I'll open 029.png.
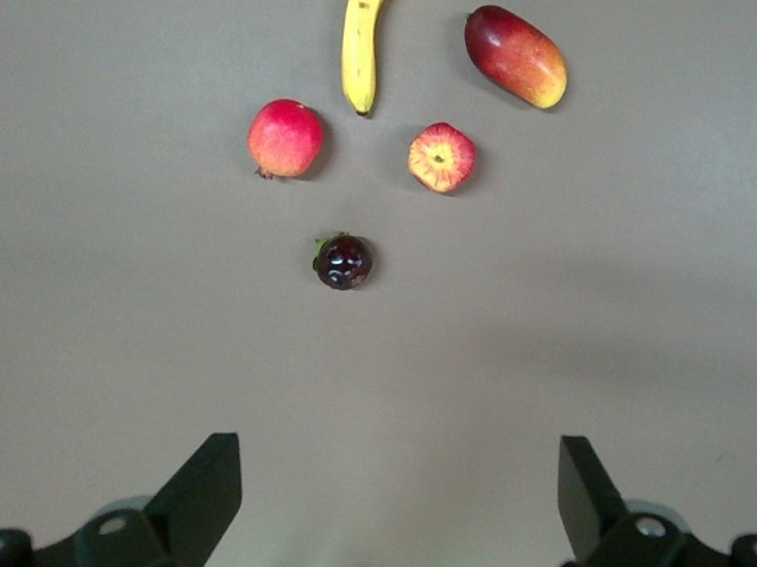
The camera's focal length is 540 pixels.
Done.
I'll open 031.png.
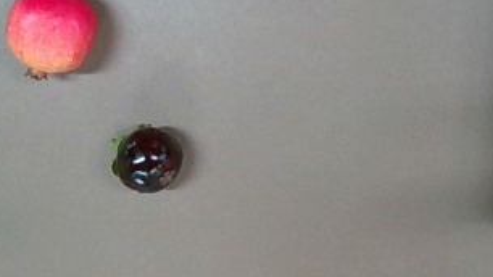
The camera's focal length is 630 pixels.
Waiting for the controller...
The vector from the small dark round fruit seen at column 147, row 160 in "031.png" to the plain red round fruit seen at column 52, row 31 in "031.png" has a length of 136 mm.
